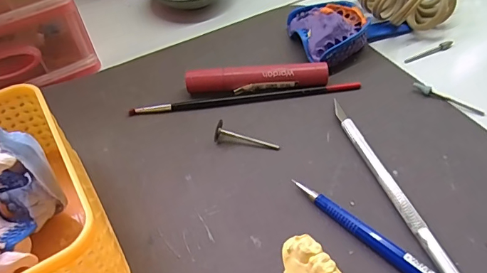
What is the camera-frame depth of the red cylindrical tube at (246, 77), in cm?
30.3
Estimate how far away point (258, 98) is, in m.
0.30
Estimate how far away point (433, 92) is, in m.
0.28
